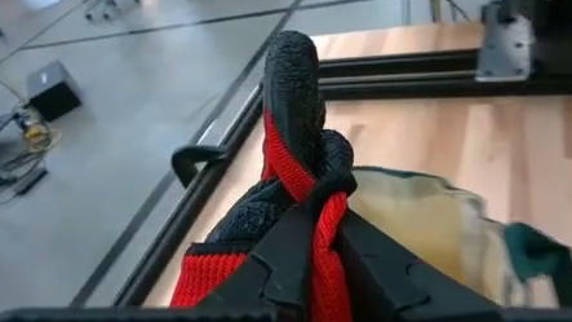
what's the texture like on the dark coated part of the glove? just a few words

rough and crinkled

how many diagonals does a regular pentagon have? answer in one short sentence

a regular pentagon has five diagonals.

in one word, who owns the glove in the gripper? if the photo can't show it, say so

unknown

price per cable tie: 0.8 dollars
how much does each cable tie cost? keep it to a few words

0.8 dollars

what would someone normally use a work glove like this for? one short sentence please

it's used to protect your hand and improve grip while working.

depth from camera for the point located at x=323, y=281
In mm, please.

82

